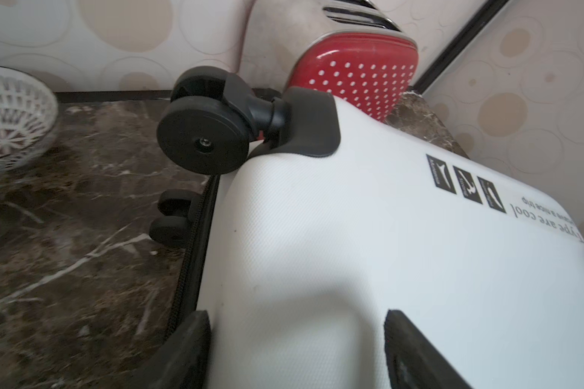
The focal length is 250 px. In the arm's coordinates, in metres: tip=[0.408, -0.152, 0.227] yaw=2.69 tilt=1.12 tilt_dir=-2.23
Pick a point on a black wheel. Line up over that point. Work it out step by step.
Black wheel: pixel (217, 140)
Going straight down, the gripper lands at: (297, 324)
Gap right in the image ≈ -0.042 m
Gap up in the image ≈ 0.086 m
Image right, in the arm's axes = (cos(yaw), sin(yaw)) = (cos(2.69), sin(2.69)) = (-0.900, 0.436)
Image up, in the arm's axes = (-sin(yaw), cos(yaw)) = (-0.436, -0.900)
Move = gap right · image right + gap up · image up = -0.042 · (-0.900, 0.436) + 0.086 · (-0.436, -0.900) = (0.000, -0.096) m
Goal = tip + move = (0.408, -0.152) + (0.000, -0.096) = (0.408, -0.248) m
Distance to move = √(0.000² + (-0.096)²) = 0.096 m
Lined up to begin with (within 0.02 m)? 0.096 ≥ 0.02, so no
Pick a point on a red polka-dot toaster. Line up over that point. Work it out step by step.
Red polka-dot toaster: pixel (320, 39)
Going straight down, the gripper lands at: (297, 324)
Gap right in the image ≈ 0.045 m
Gap up in the image ≈ 0.285 m
Image right, in the arm's axes = (cos(yaw), sin(yaw)) = (cos(2.69), sin(2.69)) = (-0.900, 0.436)
Image up, in the arm's axes = (-sin(yaw), cos(yaw)) = (-0.436, -0.900)
Move = gap right · image right + gap up · image up = 0.045 · (-0.900, 0.436) + 0.285 · (-0.436, -0.900) = (-0.165, -0.237) m
Goal = tip + move = (0.408, -0.152) + (-0.165, -0.237) = (0.243, -0.389) m
Distance to move = √((-0.165)² + (-0.237)²) = 0.289 m
Lined up to begin with (within 0.02 m)? 0.289 ≥ 0.02, so no
